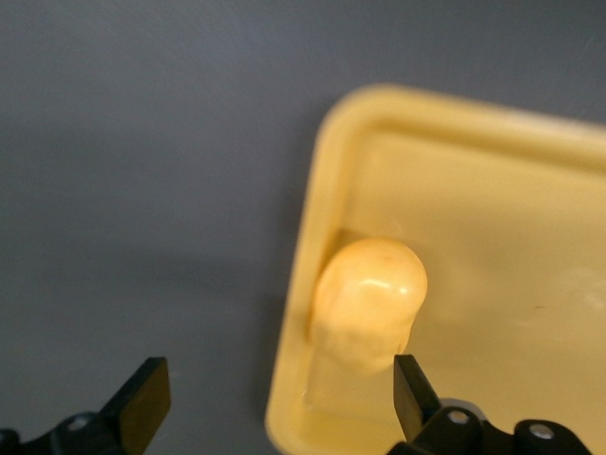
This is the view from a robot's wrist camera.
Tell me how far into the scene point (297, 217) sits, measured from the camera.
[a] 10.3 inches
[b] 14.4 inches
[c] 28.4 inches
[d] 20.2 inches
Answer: a
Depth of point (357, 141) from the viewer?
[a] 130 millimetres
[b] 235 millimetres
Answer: b
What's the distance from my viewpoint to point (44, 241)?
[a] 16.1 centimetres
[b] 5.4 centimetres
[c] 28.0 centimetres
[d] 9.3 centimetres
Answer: c
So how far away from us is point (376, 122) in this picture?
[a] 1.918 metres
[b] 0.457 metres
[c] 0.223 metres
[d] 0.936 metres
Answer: c
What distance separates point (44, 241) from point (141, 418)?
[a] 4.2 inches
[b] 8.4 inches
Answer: b
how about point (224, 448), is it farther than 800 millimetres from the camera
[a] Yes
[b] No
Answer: b
